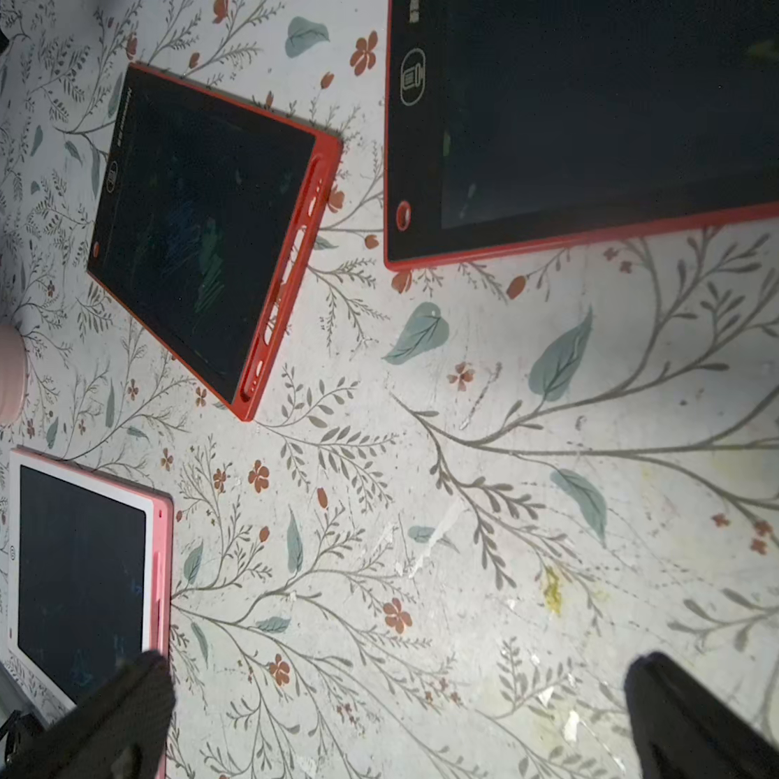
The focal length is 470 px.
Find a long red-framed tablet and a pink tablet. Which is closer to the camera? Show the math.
Long red-framed tablet: at (220, 176), depth ≈ 26.8 cm
Pink tablet: at (89, 545), depth ≈ 35.7 cm
Comparison: 26.8 < 35.7
Closer to the camera: long red-framed tablet
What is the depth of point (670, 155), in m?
0.143
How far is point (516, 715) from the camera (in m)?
0.173
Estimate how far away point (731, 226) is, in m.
0.136
